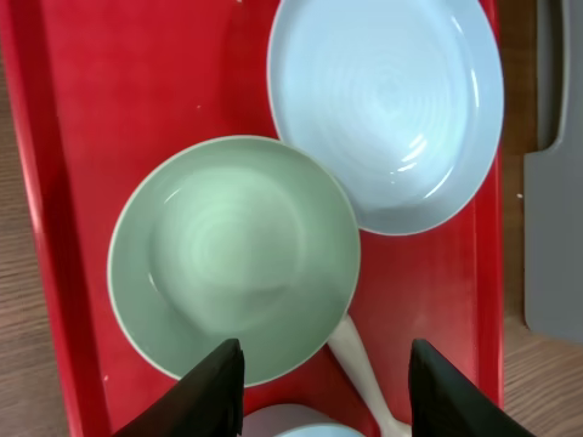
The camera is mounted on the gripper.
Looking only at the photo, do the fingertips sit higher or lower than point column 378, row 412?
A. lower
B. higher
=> B
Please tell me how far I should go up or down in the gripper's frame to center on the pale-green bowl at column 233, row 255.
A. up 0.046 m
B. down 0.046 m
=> B
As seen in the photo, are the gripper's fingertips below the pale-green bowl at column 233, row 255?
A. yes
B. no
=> A
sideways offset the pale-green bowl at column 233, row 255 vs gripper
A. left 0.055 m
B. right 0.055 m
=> A
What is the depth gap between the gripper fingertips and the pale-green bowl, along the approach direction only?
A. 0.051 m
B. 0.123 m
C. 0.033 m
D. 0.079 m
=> B
